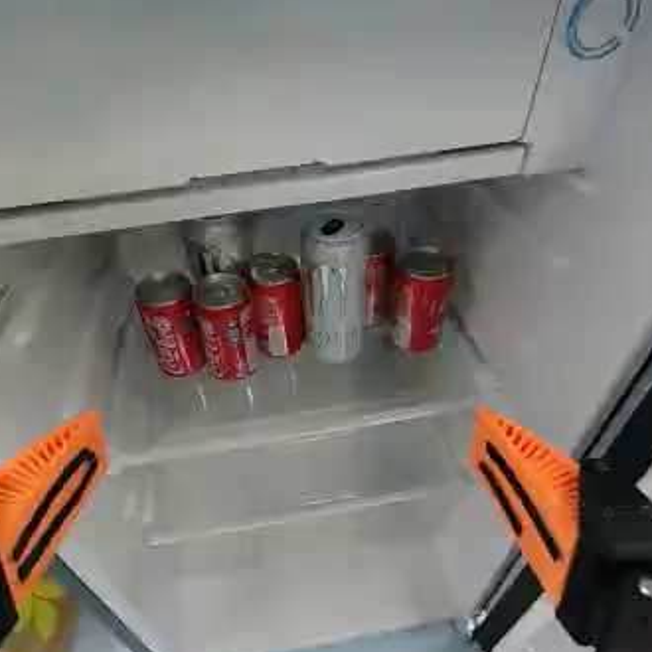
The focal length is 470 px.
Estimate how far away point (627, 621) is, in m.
0.098
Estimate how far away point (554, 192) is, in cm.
34.0
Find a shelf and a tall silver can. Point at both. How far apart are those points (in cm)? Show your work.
Shelf: pixel (319, 425), depth ≈ 46.0 cm
Tall silver can: pixel (338, 295), depth ≈ 43.7 cm
Offset in the image plane ≈ 12.7 cm
Depth offset = 46.0 - 43.7 = 2.3 cm
Total distance = sqrt(offset in the image plane^2 + depth offset^2) = sqrt(12.7^2 + 2.3^2) = 12.9 cm
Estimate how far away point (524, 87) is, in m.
0.265
